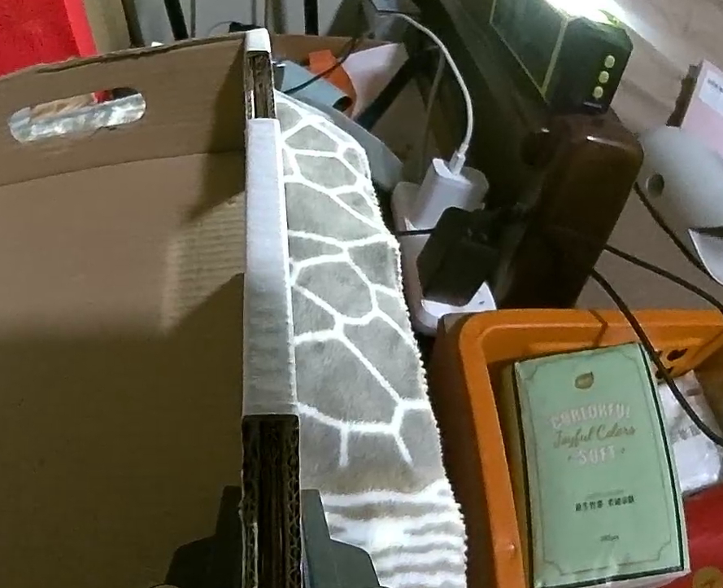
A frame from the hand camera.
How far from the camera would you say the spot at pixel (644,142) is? ~57.2 cm
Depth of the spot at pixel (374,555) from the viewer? ~12.3 cm
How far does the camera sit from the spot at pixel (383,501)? ~13.5 cm
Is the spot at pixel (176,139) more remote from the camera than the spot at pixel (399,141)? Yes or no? no
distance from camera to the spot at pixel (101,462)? ~12.5 cm
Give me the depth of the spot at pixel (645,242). ~51.1 cm
